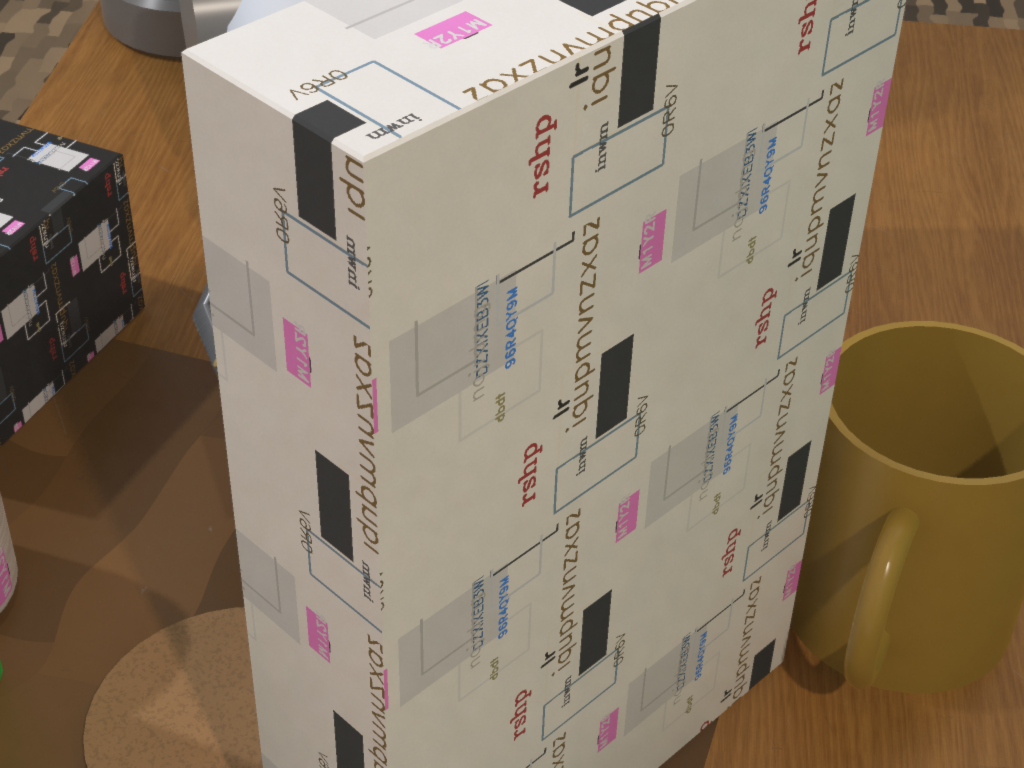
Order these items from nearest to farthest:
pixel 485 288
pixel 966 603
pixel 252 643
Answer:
1. pixel 485 288
2. pixel 252 643
3. pixel 966 603

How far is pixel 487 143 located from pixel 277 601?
0.153 m

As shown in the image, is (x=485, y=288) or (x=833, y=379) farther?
(x=833, y=379)

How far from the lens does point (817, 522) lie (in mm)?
587

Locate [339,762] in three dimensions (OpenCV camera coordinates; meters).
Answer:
(-0.046, 0.102, 0.463)

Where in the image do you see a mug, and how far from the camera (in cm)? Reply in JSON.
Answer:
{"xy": [916, 516], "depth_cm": 54.9}

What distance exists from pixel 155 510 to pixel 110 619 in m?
0.057

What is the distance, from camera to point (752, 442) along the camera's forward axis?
1.659 ft

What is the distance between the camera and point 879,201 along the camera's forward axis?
0.840 m

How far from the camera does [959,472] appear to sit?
2.084 feet

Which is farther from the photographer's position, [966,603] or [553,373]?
[966,603]

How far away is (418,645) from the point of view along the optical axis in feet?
1.389

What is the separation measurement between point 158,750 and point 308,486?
0.207m

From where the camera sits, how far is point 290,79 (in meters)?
0.345

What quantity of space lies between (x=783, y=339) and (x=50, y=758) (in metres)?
0.282

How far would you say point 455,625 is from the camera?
0.432 meters

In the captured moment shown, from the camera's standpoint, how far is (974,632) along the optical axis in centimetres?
58.6

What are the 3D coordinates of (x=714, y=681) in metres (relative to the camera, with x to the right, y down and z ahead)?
(0.068, 0.099, 0.573)
